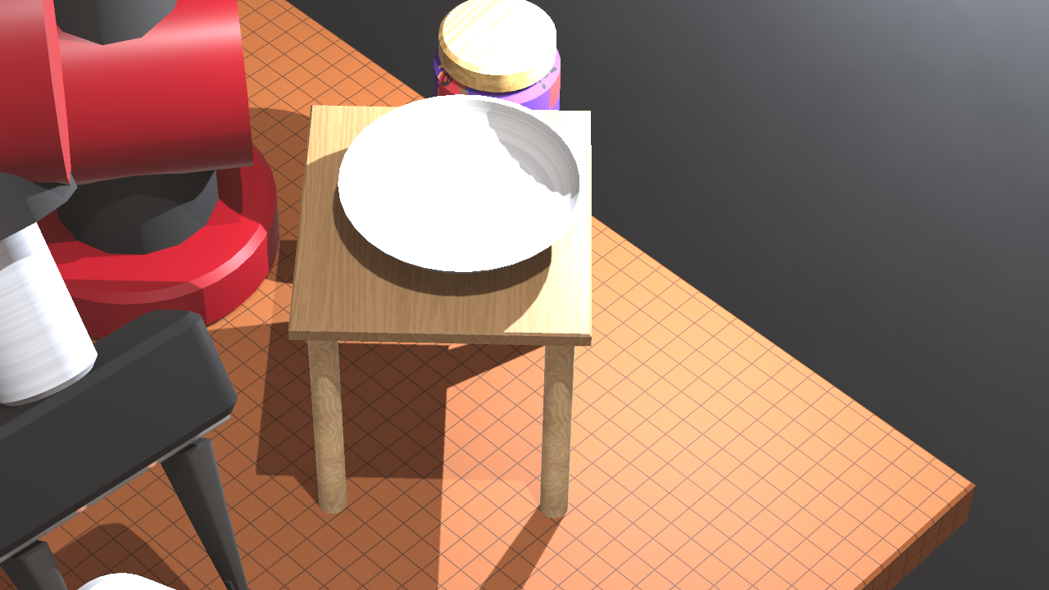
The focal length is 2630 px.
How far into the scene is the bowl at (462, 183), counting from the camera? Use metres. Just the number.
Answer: 1.18
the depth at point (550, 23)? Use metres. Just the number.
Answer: 1.25
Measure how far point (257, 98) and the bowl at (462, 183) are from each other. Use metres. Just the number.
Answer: 0.27
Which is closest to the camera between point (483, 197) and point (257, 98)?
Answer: point (483, 197)
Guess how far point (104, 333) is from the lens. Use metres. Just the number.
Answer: 1.29
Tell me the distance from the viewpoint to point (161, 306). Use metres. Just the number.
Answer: 1.28
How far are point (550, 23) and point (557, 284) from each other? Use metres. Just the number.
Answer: 0.17
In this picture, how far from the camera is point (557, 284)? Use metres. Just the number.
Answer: 1.14
